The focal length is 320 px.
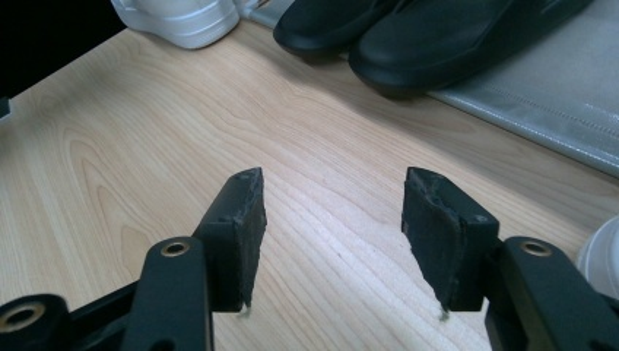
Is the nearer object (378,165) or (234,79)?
(378,165)

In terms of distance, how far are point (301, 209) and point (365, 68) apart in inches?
4.50

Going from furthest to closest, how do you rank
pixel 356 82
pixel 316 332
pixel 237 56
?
pixel 237 56, pixel 356 82, pixel 316 332

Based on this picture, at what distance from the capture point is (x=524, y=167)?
19.9 centimetres

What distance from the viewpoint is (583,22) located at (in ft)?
0.843

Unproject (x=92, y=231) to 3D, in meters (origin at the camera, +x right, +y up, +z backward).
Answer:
(-0.170, -0.045, -0.248)

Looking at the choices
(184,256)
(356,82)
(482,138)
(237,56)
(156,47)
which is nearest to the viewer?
(184,256)

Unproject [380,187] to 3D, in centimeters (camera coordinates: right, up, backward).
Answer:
(4.8, -0.9, -21.4)

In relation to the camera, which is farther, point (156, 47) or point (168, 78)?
point (156, 47)

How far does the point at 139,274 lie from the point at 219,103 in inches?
6.54

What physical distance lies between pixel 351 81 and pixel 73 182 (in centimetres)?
26.8

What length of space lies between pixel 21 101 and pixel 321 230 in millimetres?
438

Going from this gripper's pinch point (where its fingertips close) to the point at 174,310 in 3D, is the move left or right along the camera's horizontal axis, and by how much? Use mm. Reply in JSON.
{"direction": "left", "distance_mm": 32}

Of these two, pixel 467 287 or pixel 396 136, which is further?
pixel 396 136

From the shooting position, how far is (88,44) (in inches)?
18.72

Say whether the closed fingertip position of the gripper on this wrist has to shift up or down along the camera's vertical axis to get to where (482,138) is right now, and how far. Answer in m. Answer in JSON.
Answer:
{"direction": "up", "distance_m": 0.032}

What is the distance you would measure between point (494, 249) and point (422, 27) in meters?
0.219

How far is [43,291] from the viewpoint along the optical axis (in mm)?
227

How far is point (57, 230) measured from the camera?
25.8 cm

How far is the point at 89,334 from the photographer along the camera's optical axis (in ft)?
0.199

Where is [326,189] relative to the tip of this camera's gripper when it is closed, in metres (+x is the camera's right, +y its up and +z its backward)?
(0.003, -0.003, -0.110)

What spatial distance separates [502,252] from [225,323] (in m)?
0.163

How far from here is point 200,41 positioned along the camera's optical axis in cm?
36.2

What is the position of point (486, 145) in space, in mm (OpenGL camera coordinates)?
(121, 20, -214)

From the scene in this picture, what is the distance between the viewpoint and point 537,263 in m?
0.063

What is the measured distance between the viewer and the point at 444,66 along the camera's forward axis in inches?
8.60

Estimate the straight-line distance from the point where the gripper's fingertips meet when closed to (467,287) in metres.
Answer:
0.051
